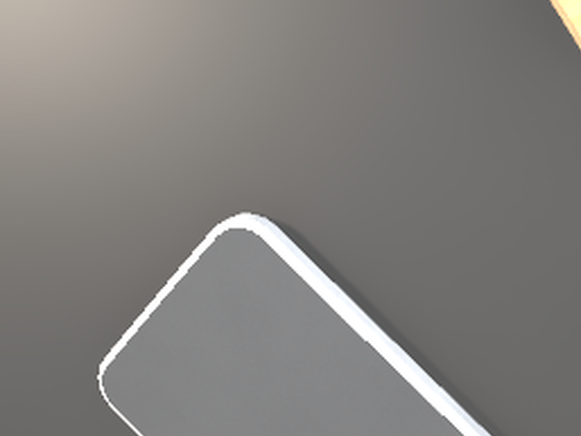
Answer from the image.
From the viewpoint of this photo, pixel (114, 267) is 20.4 centimetres away.
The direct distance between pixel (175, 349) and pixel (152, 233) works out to 3.2 centimetres.
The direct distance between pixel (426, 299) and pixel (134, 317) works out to 8.3 centimetres.
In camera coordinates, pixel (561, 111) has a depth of 15.7 centimetres.
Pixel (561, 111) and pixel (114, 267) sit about 12.7 centimetres from each other.
